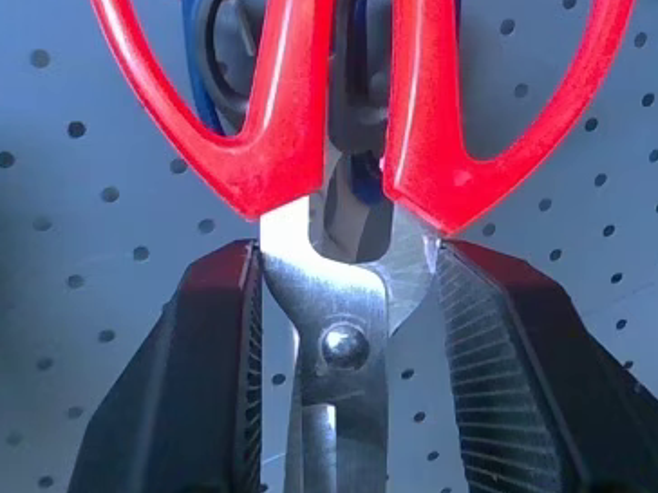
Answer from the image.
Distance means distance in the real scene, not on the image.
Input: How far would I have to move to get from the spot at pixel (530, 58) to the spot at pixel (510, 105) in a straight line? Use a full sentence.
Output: A straight line from the spot at pixel (530, 58) to the spot at pixel (510, 105) would be 0.7 in long.
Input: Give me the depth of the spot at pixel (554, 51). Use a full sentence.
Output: In this image, the depth of the spot at pixel (554, 51) is roughly 9.8 in.
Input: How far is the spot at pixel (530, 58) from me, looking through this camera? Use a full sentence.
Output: The photo places the spot at pixel (530, 58) at a depth of 9.8 in.
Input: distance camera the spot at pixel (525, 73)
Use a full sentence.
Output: The spot at pixel (525, 73) lies at roughly 9.8 in from the camera.
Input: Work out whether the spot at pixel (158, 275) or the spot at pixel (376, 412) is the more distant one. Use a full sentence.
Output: As for the spot at pixel (158, 275) and the spot at pixel (376, 412), the farther away is the spot at pixel (158, 275).
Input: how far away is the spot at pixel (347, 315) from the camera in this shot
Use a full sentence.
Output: From where the picture was taken, the spot at pixel (347, 315) is about 4.1 in away.
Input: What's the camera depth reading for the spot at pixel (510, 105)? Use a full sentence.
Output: The spot at pixel (510, 105) has a depth from the camera of 10.0 in.
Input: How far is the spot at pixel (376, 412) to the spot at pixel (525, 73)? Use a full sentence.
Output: Measured point to point, the spot at pixel (376, 412) and the spot at pixel (525, 73) are 7.0 in apart.
